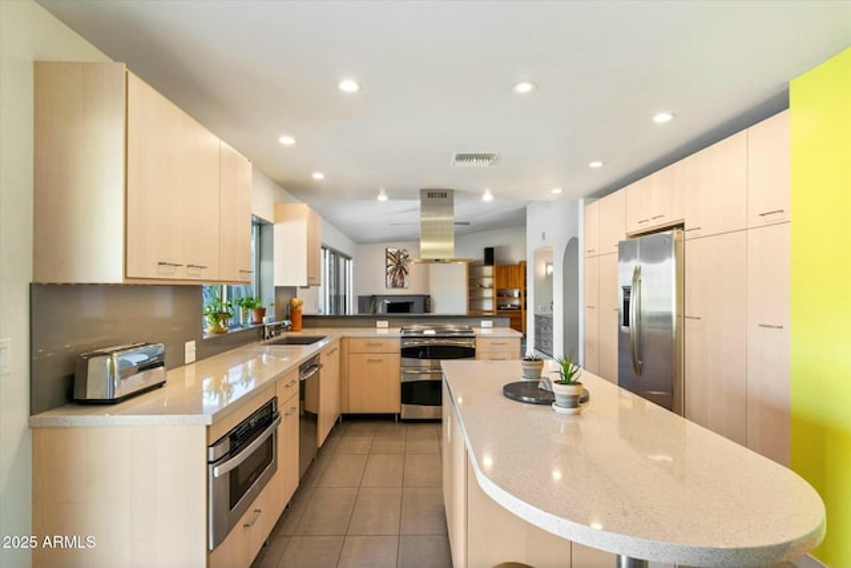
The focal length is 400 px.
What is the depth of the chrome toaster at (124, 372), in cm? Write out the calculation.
Opposite edges: (72, 381), (166, 369)
Actual span ~ 37.5 cm
Span in the image = sqrt((166 - 72)**2 + (381 - 369)**2) = 95 px
Depth = focal length * actual span / span in the image = 400 * 37.5 / 95 = 157.9 cm
